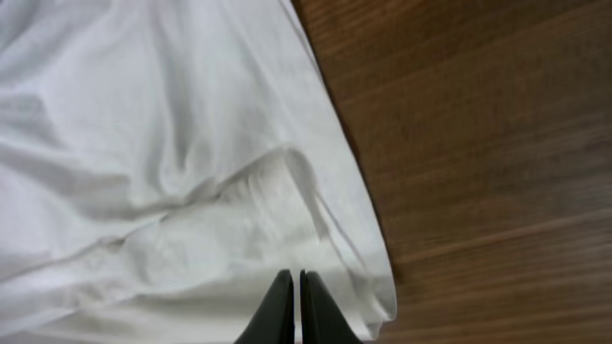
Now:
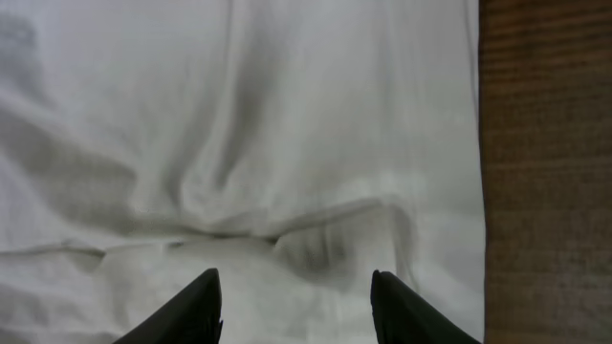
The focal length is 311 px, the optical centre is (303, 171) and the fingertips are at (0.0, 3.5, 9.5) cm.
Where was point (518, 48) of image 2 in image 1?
[328, 21]
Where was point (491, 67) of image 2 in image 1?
[318, 38]
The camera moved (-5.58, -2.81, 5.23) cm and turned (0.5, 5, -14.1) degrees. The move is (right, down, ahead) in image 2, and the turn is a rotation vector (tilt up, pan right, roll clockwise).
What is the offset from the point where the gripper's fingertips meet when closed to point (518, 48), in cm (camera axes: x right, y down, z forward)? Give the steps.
Same point in image 1: (328, 21)
Lens distortion: small
Without the rotation = (328, 21) rotated by (-0.5, -5, 14.1) degrees = (336, 33)
Parallax in x = 336 - 518 = -182 px
Pixels from centre = 336 - 303 = 33 px
Depth = (focal length · move right - pixels from centre · move ahead) / parallax = (311 · (-5.58) - 33 · 5.23) / (-182) = (-1735.38 - 172.59) / (-182) = -1907.97 / (-182) = 10.5 cm
Right of the camera = (x - centre x) · depth / focal length = (518 - 303) · 10.5 / 311 = 7.3 cm
Down from the camera = (y - centre y) · depth / focal length = (48 - 171) · 10.5 / 311 = -4.2 cm
From the fingertips = (right, down, depth) - fingertips = (7.3, -4.2, 10.5) - (0.0, 3.5, 9.5) = (7.3, -7.7, 1.0) cm
Would the fingertips close on that exact spot? no
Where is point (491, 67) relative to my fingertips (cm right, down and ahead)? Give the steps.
Same point in image 1: (318, 38)
Lens distortion: small
Without the rotation = (318, 38) rotated by (-0.5, -5, 14.1) degrees = (322, 46)
Parallax in x = 322 - 491 = -169 px
Pixels from centre = 322 - 303 = 19 px
Depth = (focal length · move right - pixels from centre · move ahead) / parallax = (311 · (-5.58) - 19 · 5.23) / (-169) = (-1735.38 - 99.37) / (-169) = -1834.75 / (-169) = 10.9 cm
Right of the camera = (x - centre x) · depth / focal length = (491 - 303) · 10.9 / 311 = 6.6 cm
Down from the camera = (y - centre y) · depth / focal length = (67 - 171) · 10.9 / 311 = -3.6 cm
From the fingertips = (right, down, depth) - fingertips = (6.6, -3.6, 10.9) - (0.0, 3.5, 9.5) = (6.6, -7.1, 1.4) cm
Would the fingertips close on that exact spot? no
